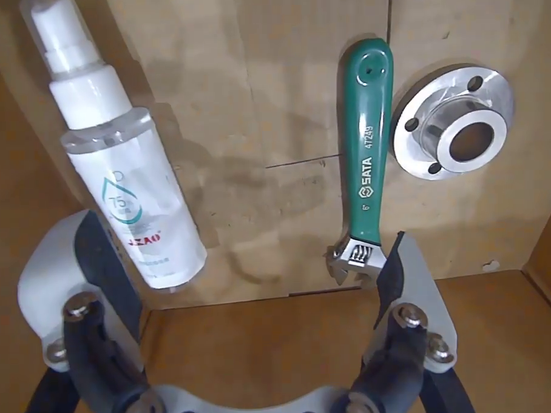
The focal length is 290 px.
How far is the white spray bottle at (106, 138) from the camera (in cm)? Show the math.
Physical size ≈ 3.7 cm
Endpoints: (67, 154), (152, 120)
Size in pixels = √((152 − 67)² + (154 − 120)²) = 92 px
Distance = focal length × physical size / size in pixels = 290 × 3.7 / 92 = 11.7 cm
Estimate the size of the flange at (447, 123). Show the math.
Physical size ≈ 5.7 cm
Endpoints: (393, 135), (513, 110)
Size in pixels = √((513 − 393)² + (135 − 110)²) = 123 px
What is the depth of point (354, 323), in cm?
19.6
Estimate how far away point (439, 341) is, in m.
0.078
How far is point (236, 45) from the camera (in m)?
0.126
